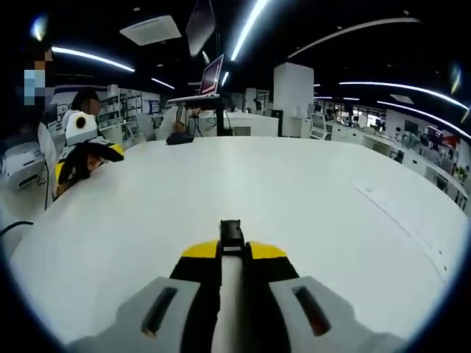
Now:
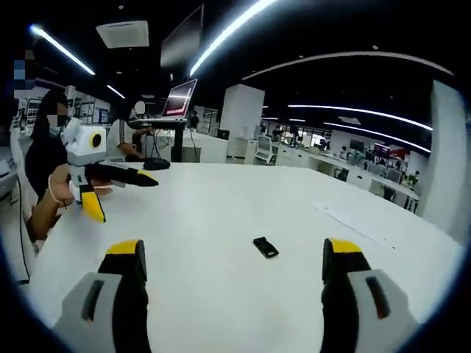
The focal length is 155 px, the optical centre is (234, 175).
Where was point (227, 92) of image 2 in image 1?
[275, 72]
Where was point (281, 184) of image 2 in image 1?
[320, 158]
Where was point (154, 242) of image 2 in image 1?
[124, 205]
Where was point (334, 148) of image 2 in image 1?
[389, 129]
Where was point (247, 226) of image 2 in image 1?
[239, 200]
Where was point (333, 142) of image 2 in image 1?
[388, 122]
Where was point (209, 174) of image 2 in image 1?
[235, 146]
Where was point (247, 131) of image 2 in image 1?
[301, 110]
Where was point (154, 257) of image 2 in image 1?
[115, 218]
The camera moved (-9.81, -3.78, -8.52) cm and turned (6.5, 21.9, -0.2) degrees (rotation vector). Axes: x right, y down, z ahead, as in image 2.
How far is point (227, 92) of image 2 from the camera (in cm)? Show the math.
Match in image 1: (275, 72)
Lens distortion: too large to triangulate
Depth ≈ 504.8 cm
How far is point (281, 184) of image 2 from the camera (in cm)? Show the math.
Match in image 1: (320, 158)
Lens distortion: too large to triangulate
Depth ≈ 59.8 cm
